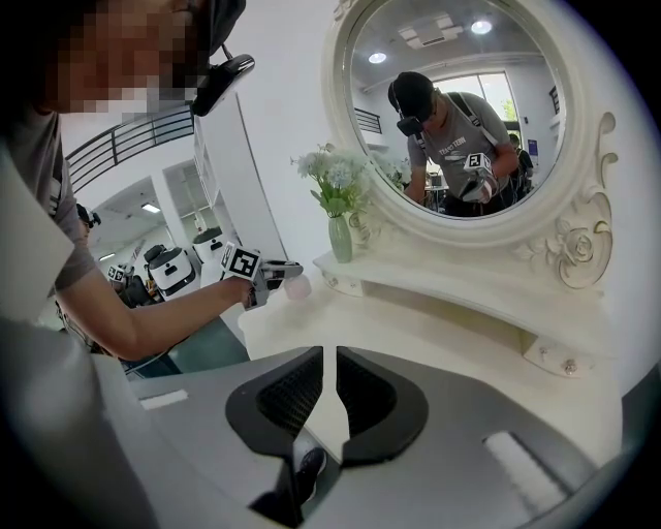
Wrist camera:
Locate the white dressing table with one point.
x=413, y=332
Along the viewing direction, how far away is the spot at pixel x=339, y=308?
About 393 mm
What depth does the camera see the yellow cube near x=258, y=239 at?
No yellow cube in view, so I can't say.
